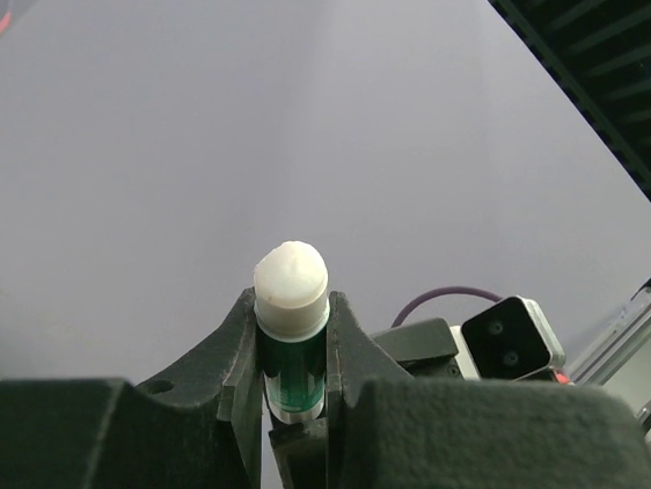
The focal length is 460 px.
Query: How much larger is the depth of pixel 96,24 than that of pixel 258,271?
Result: about 558 mm
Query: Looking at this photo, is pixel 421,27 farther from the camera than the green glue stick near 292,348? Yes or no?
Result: yes
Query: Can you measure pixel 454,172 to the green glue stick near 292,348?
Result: about 666 mm
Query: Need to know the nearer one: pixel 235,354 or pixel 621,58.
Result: pixel 235,354
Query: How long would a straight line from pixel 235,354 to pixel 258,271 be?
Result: about 23 mm
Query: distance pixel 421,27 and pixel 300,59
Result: about 194 mm
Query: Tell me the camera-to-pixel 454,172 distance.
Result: about 732 mm
